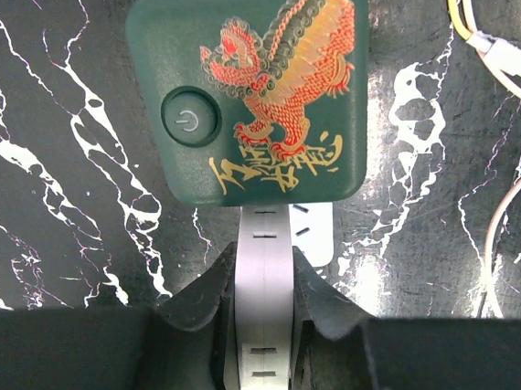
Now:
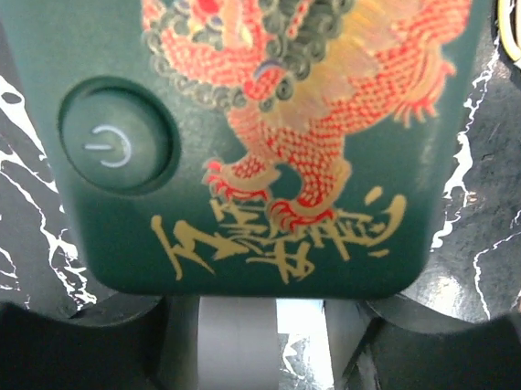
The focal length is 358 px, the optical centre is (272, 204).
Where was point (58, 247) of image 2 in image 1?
[131, 213]
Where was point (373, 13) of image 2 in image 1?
[308, 45]
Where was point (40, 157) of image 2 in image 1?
[116, 145]
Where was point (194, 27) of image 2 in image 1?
[225, 59]
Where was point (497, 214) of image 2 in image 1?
[472, 163]
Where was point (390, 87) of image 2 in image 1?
[322, 78]
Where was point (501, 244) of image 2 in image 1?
[479, 188]
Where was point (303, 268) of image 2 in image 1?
[292, 182]
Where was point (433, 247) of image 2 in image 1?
[422, 195]
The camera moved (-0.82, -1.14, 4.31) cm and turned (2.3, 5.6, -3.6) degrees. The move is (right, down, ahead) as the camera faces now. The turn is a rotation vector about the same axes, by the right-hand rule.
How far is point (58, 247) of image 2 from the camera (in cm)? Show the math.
Match in image 1: (131, 213)
Lens distortion: small
With the camera's turn undone = (131, 213) rotated by (-2.3, -5.6, 3.6) degrees = (88, 218)
Disparity in x = 88 - 58 = 30 px
Pixels from centre = 88 - 272 = -184 px
Depth = (focal length × move right - pixels from centre × move ahead) / disparity = (358 × (-0.82) - (-184) × 4.31) / 30 = (-293.56 - (-793.04)) / 30 = 499.48 / 30 = 16.6 cm
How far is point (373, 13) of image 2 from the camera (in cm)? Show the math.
Match in image 1: (308, 45)
Lens distortion: small
With the camera's turn undone = (308, 45) rotated by (-2.3, -5.6, 3.6) degrees = (282, 64)
Disparity in x = 282 - 373 = -91 px
Pixels from centre = 282 - 272 = 10 px
Depth = (focal length × move right - pixels from centre × move ahead) / disparity = (358 × (-0.82) - 10 × 4.31) / (-91) = (-293.56 - 43.1) / (-91) = -336.66 / (-91) = 3.7 cm
